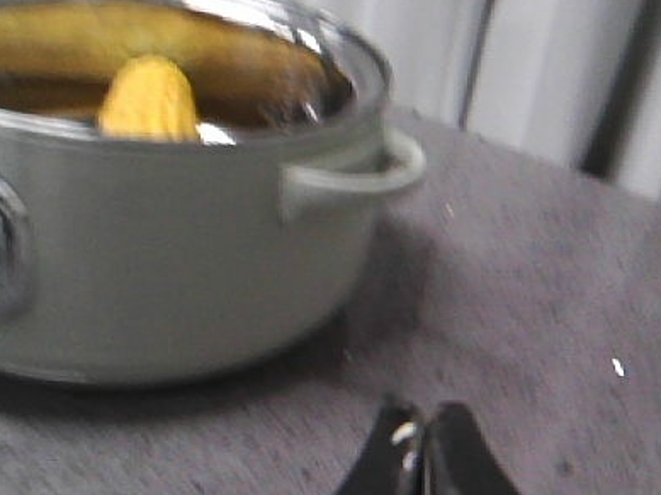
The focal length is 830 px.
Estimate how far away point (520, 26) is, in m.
0.690
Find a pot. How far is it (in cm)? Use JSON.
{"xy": [58, 250], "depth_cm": 30.6}
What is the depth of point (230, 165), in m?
0.312
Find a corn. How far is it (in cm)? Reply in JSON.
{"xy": [148, 104], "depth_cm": 42.2}
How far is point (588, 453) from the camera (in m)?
0.403
